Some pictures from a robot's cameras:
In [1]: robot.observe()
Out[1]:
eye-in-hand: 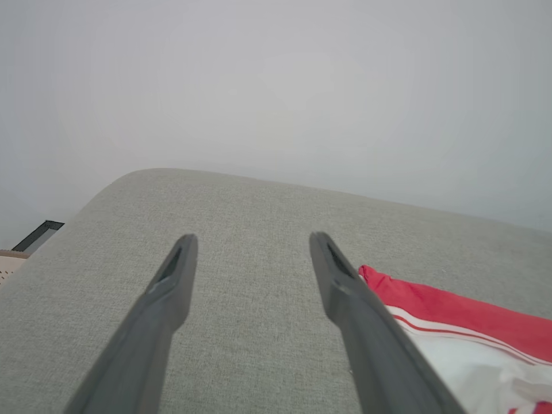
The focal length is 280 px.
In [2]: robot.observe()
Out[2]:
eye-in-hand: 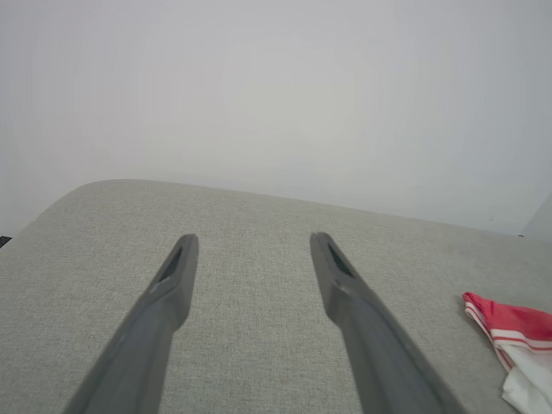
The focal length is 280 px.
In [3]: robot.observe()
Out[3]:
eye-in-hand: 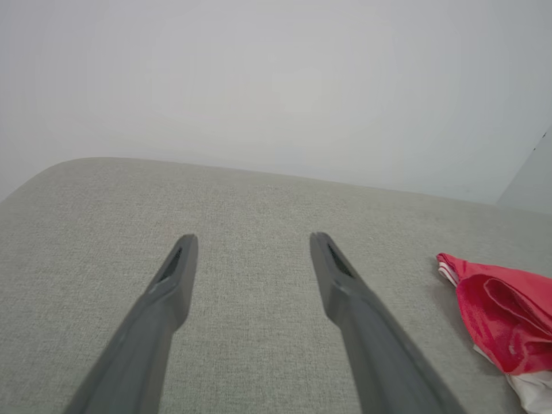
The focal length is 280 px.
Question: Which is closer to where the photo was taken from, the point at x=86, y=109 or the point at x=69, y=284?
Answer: point at x=69, y=284

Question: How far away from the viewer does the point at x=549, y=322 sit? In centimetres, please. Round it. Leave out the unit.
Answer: 22

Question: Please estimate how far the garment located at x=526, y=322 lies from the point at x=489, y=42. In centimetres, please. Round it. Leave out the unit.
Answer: 59

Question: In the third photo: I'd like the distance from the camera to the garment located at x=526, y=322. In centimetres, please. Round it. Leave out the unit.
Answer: 23

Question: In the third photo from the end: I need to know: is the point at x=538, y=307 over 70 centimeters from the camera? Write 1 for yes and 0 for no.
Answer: 0

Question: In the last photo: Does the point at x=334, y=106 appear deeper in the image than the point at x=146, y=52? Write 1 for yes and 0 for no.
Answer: 1

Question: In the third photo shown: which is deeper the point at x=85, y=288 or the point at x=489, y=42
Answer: point at x=489, y=42

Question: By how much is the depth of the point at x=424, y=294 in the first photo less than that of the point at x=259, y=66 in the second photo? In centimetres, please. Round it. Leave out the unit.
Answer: 23

